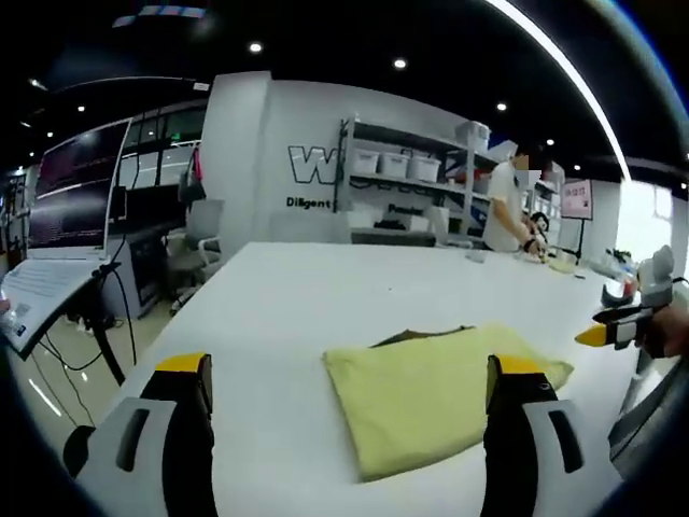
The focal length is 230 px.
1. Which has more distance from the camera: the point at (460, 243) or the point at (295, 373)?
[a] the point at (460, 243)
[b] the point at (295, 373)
a
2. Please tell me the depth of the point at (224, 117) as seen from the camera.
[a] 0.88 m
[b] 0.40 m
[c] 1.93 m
c
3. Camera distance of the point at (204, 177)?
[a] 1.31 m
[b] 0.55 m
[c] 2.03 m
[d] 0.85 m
c
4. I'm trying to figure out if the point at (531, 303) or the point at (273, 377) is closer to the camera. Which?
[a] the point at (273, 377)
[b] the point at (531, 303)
a
